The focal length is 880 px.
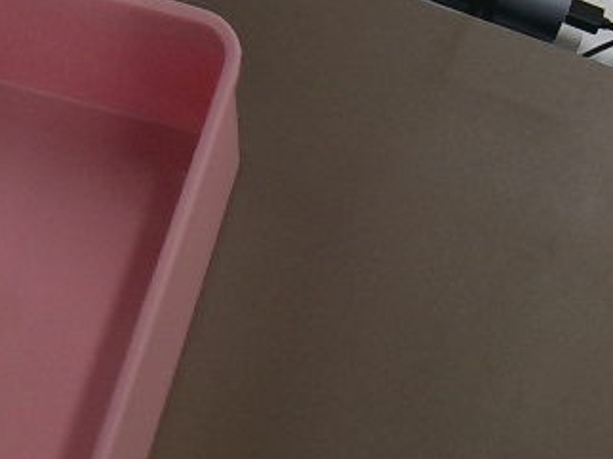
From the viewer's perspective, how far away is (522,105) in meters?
0.355

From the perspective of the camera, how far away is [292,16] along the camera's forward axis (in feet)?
1.199

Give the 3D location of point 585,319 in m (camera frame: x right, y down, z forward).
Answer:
(0.109, 0.035, 0.337)

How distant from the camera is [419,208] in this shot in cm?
34.8

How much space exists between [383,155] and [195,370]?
111 mm

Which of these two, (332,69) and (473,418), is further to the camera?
(332,69)

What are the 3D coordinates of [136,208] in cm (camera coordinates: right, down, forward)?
(-6.6, -0.8, 35.0)

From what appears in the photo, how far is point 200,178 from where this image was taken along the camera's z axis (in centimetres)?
25.1

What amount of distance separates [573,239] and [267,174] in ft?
0.409

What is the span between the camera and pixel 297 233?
1.137ft

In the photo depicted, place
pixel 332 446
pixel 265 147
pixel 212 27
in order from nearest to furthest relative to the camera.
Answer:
pixel 212 27 → pixel 332 446 → pixel 265 147

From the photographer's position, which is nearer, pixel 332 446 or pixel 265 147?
pixel 332 446

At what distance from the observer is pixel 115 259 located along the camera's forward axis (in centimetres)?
34.6

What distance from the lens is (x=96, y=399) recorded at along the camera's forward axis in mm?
335

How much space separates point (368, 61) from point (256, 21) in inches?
1.95

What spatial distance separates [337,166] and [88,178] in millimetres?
98

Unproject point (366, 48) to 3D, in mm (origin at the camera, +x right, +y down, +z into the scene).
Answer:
(25, -75, 362)

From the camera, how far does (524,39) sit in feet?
1.184

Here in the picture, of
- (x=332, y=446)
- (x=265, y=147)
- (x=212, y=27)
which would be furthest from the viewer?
(x=265, y=147)

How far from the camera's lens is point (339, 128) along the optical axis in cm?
35.5

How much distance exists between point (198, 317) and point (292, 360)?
39mm

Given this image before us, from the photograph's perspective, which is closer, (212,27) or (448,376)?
(212,27)

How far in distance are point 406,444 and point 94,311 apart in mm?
128
